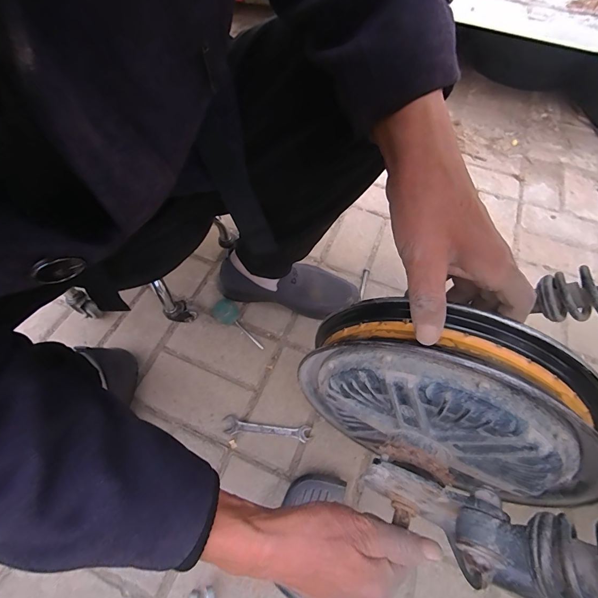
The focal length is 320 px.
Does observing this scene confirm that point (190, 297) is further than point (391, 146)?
Yes

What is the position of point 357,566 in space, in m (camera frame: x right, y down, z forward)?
(0.041, 0.188, 0.230)

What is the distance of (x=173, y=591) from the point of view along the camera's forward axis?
416 mm

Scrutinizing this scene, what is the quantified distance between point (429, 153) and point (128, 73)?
161mm

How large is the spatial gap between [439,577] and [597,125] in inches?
53.45

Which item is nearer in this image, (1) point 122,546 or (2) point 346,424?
(1) point 122,546

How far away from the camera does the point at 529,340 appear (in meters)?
0.236

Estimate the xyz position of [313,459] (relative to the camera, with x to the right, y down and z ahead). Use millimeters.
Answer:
(22, 249, 505)

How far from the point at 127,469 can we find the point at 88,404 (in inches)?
2.13

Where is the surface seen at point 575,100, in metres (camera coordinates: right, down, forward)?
(0.907, -0.654, 1.100)

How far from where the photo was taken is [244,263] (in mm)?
563

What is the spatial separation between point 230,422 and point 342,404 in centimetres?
26.7

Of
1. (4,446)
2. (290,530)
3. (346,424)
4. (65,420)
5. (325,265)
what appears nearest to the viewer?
(4,446)

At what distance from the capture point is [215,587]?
1.368ft

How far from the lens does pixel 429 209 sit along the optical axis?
0.646 feet

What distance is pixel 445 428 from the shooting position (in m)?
0.275

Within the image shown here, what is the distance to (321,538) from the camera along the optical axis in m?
0.232

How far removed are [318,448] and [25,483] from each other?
40.8cm

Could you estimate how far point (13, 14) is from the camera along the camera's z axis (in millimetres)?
75

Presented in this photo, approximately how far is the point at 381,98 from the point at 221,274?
463mm

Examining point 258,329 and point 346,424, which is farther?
point 258,329

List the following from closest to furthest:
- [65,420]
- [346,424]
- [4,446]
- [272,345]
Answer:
[4,446] < [65,420] < [346,424] < [272,345]

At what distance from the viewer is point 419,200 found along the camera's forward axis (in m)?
0.198
